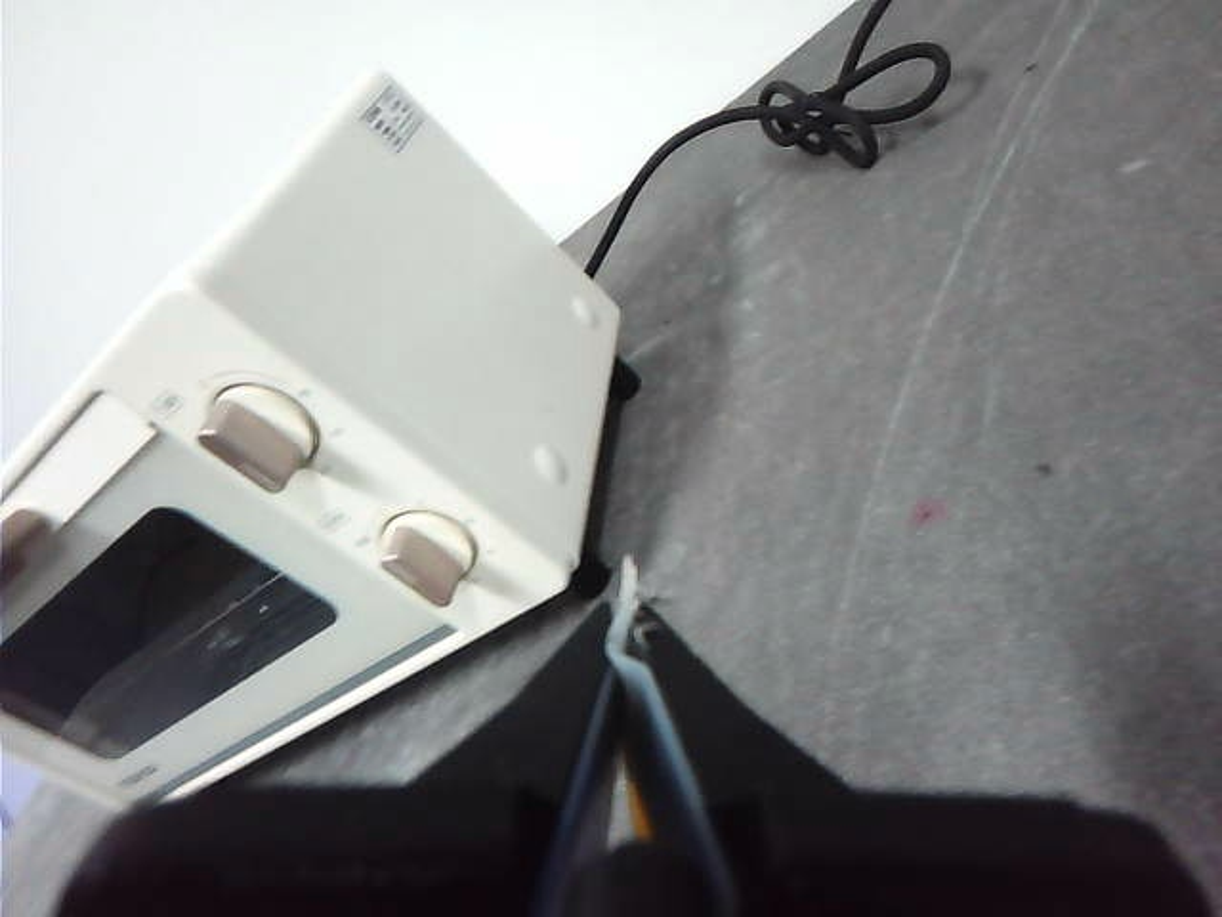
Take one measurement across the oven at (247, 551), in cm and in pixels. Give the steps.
True span ≈ 40.0 cm
Edge pixels: (37, 760), (556, 246)
Span in the image = √((556 - 37)² + (760 - 246)²) = 730 px
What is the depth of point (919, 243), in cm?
37.4
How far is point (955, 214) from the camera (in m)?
0.369
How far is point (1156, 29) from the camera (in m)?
0.353
